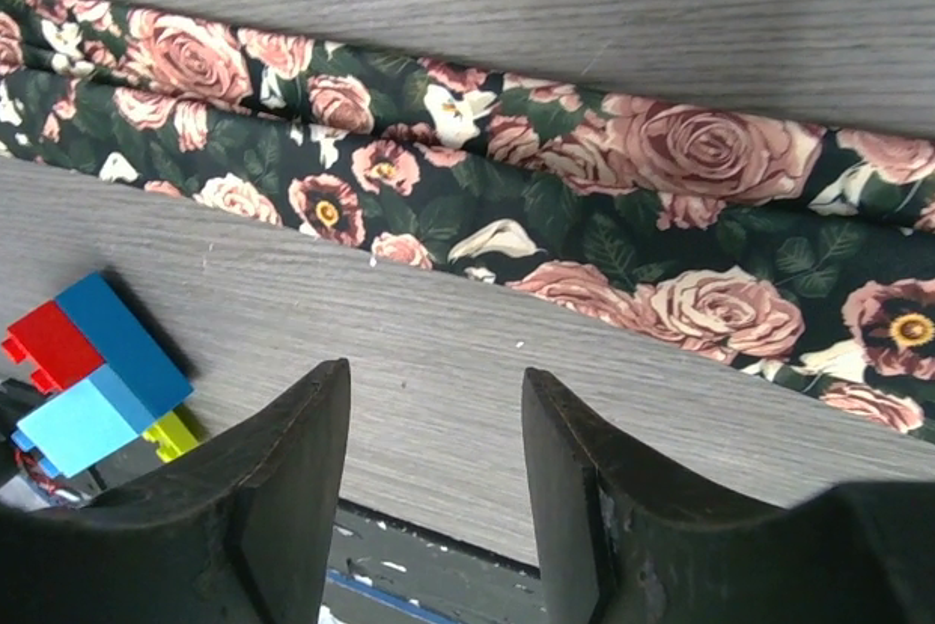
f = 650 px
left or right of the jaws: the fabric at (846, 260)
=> right
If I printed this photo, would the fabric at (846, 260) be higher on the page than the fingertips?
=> yes
